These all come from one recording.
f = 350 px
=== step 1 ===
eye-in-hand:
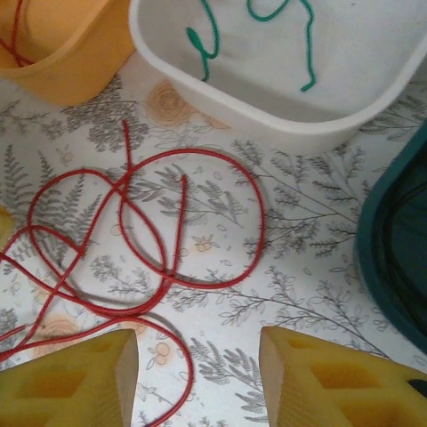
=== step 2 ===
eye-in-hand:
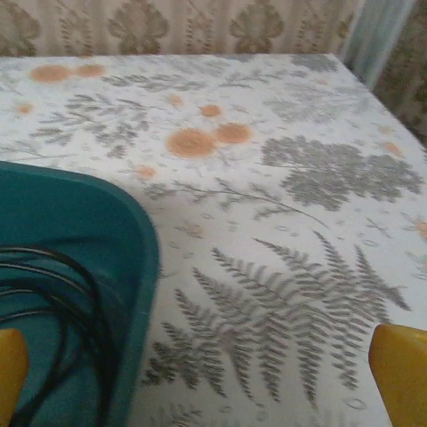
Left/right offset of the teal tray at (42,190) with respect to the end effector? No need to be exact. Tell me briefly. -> Estimate: 7 centimeters left.
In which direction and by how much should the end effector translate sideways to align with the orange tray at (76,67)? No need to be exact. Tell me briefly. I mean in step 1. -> That's 8 centimeters left.
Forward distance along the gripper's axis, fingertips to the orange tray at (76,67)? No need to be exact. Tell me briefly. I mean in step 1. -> Looks like 18 centimeters.
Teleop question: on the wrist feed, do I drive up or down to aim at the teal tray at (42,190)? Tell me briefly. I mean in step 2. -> Go up.
